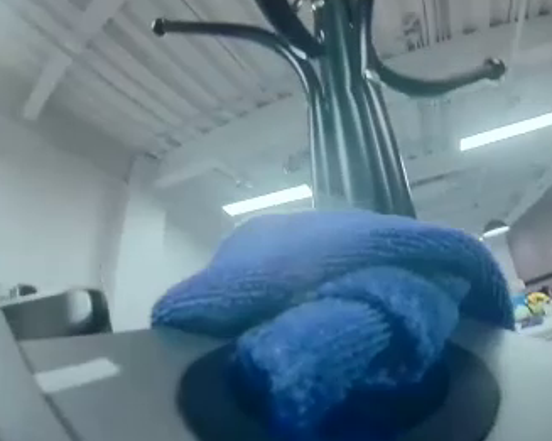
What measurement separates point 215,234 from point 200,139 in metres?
1.815

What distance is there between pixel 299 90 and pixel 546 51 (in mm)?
2199

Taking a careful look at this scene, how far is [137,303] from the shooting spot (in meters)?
3.087

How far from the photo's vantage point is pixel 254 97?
2.272 m

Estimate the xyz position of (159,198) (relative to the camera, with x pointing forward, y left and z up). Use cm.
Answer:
(347.4, 157.4, 25.4)

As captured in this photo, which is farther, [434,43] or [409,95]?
[434,43]

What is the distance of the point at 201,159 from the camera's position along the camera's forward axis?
2778 mm

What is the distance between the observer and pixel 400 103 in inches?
86.94

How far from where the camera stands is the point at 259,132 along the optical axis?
2.364m

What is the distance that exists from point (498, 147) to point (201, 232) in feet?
14.999

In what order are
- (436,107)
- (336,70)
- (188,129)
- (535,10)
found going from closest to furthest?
1. (336,70)
2. (535,10)
3. (436,107)
4. (188,129)

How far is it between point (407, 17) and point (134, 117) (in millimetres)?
2792

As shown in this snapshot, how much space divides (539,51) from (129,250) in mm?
4571

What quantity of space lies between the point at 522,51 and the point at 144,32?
2932mm

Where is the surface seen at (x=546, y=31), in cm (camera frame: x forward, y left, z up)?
(90.1, -204.8, 143.3)

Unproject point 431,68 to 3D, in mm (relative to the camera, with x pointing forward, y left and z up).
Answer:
(1472, -1150, 1154)

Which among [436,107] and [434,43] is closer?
[434,43]

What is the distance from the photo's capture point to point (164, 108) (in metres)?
2.446

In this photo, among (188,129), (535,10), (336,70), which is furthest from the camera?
(188,129)

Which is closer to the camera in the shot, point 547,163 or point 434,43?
point 434,43

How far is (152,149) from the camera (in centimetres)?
315.4

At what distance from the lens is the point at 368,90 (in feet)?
0.439

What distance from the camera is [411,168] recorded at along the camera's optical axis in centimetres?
323.9
